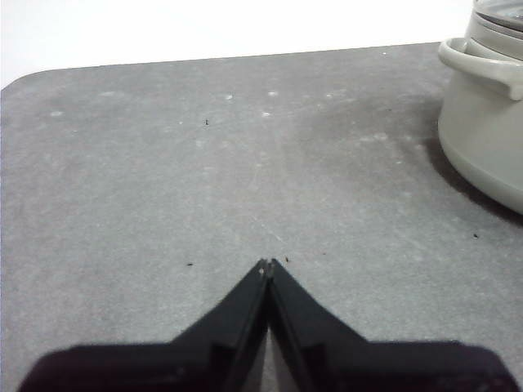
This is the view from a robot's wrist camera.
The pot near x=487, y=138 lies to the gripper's right.
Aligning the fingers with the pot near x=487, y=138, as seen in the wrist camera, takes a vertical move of 0.6in up.
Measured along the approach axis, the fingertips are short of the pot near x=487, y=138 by 6.4in.
